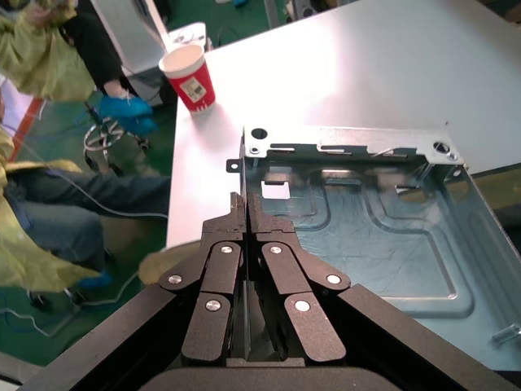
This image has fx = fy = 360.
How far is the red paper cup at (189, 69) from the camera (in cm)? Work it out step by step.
Physical size ≈ 11.9 cm
Edge pixels: (175, 49), (213, 104)
Apparent size = √((213 − 175)² + (104 − 49)²) = 67 px
Distance from the camera = focal length × physical size / apparent size = 360 × 11.9 / 67 = 63.9 cm
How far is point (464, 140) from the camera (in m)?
0.429
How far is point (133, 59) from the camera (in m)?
2.023
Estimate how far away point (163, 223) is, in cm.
162.6
